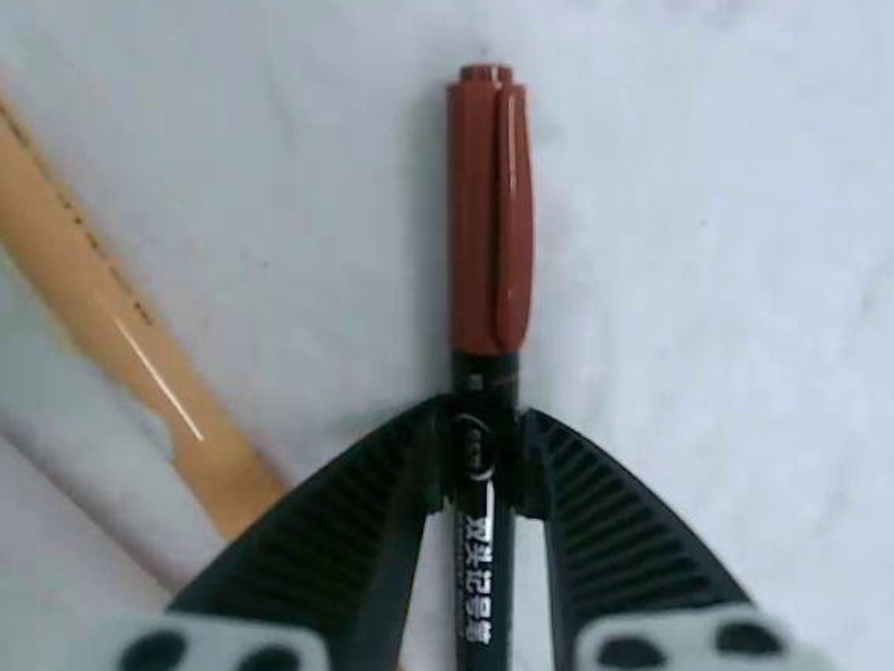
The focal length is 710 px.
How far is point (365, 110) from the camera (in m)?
0.11
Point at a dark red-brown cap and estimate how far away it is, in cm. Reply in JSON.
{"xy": [490, 216], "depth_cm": 11.5}
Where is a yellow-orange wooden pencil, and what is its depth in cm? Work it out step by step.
Location: (130, 343)
Edges: (68, 336), (134, 289)
Size in pixels = sqrt((134 - 68)**2 + (336 - 289)**2) = 81 px
Actual size ~ 1.3 cm
Depth = focal length * actual size / size in pixels = 710 * 1.3 / 81 = 11.4 cm
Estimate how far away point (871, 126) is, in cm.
11.8
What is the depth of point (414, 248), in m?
0.12
